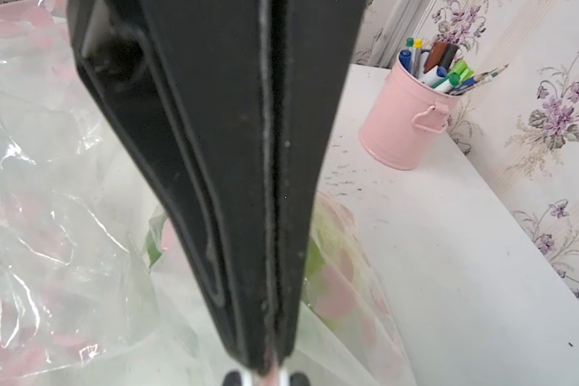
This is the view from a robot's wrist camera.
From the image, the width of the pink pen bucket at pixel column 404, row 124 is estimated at 84 mm.
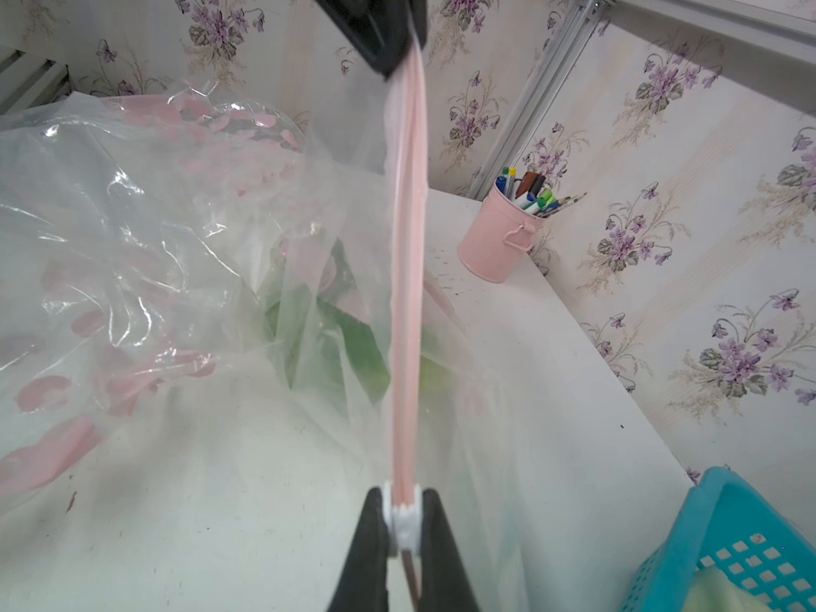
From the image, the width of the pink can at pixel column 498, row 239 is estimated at 86 mm.
